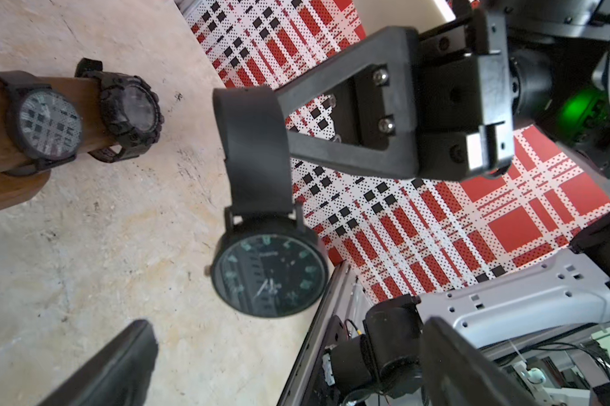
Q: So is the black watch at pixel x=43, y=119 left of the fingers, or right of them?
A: Left.
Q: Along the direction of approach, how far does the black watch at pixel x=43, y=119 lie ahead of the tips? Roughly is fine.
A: 11 centimeters.
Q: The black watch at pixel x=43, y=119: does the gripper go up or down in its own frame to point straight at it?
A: It's up in the gripper's frame.
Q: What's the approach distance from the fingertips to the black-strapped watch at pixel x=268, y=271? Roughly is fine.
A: 1 centimeter.
